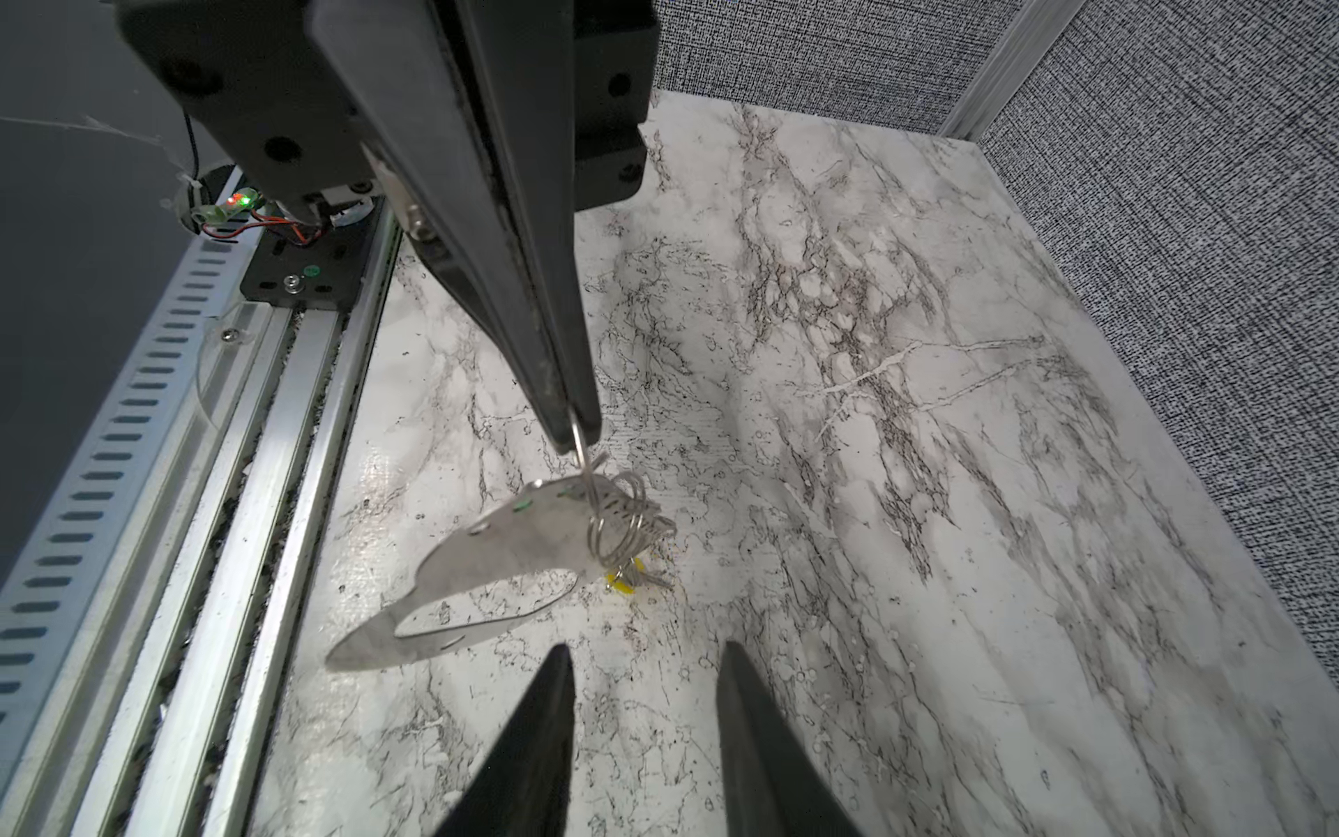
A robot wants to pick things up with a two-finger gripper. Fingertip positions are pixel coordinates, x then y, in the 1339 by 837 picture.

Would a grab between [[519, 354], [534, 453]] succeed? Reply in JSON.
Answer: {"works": false, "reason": "misses"}

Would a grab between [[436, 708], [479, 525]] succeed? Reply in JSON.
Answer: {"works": false, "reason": "misses"}

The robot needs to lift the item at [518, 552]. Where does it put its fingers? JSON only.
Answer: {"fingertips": [[529, 451], [555, 574]]}

